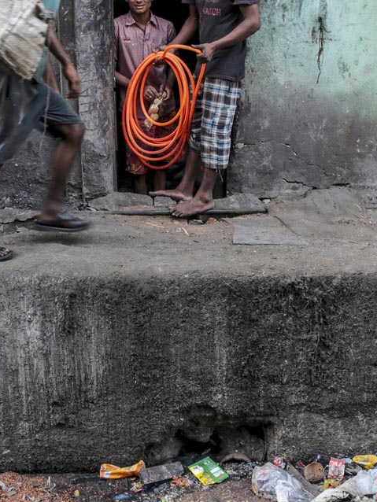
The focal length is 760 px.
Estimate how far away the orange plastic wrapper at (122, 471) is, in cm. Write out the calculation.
Opposite edges: (99, 471), (143, 468)
Physical size: about 20.6 cm
Size in pixels = sqrt((143 - 99)^2 + (471 - 468)^2) = 44 px
Distance from the camera = focal length * physical size / size in pixels = 760 * 20.6 / 44 = 355.8 cm
